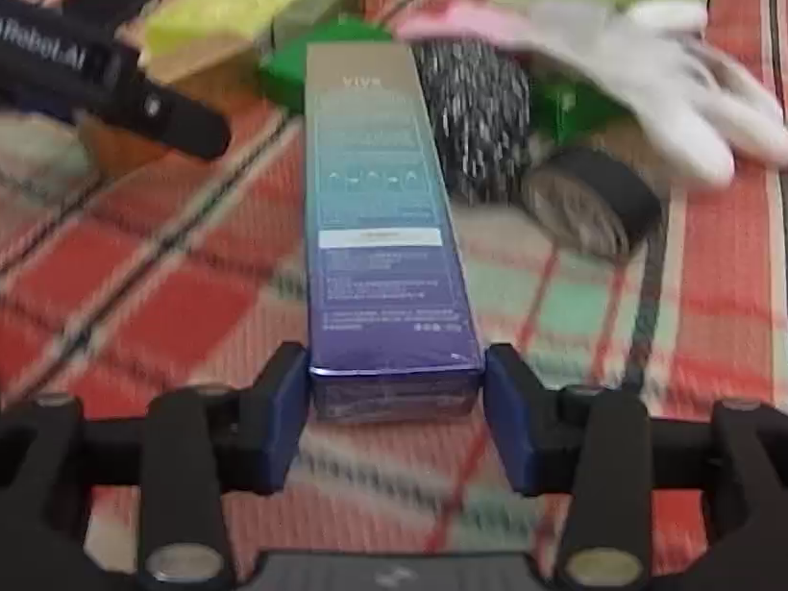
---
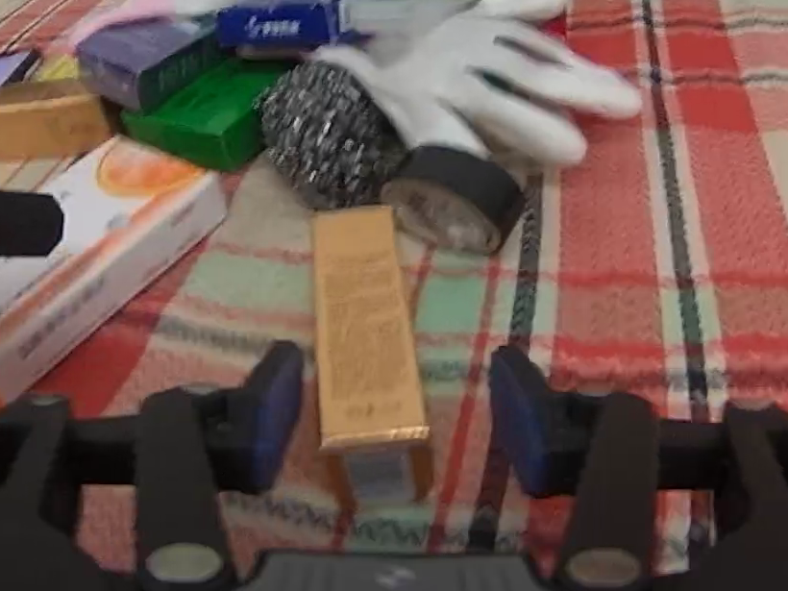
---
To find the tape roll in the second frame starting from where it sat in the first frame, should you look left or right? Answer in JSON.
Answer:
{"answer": "left"}
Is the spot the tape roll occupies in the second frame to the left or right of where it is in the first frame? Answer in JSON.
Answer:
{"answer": "left"}
